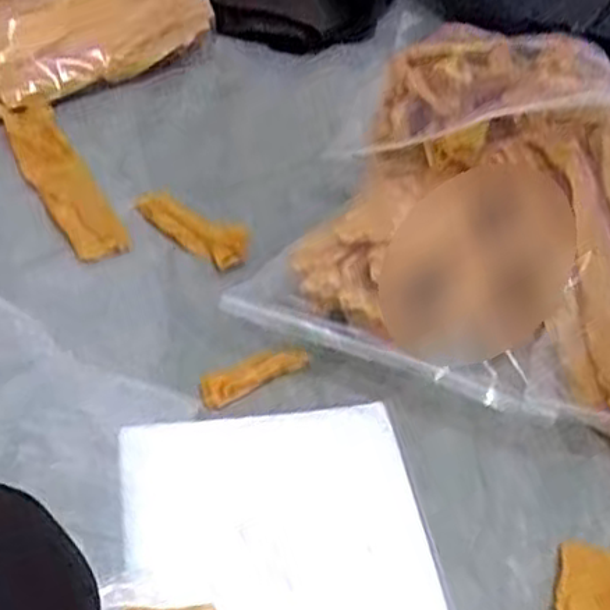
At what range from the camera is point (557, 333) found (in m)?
0.857

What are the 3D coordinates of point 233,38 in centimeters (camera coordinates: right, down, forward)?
(-10.1, -36.2, 129.7)

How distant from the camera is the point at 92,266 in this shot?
1030 mm

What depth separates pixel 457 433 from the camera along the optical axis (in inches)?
34.30

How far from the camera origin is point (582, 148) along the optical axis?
1018mm

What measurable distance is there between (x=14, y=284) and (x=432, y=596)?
1.785 feet

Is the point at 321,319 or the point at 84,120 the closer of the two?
the point at 321,319

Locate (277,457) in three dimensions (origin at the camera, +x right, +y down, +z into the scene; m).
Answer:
(-0.025, 0.142, 0.822)

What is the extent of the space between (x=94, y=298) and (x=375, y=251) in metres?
0.310

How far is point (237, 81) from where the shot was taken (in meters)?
1.292

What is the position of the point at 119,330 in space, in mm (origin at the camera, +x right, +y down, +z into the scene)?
(-200, 29, 960)

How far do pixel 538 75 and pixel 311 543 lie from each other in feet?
1.897

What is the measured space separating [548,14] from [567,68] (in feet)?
1.027

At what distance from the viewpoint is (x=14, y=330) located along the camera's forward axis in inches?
35.57

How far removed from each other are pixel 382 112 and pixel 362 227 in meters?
0.196

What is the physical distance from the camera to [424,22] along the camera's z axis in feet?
4.530

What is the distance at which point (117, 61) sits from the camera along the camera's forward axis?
1243 mm

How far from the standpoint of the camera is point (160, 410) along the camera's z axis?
866 millimetres

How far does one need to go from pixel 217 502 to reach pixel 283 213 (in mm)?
430
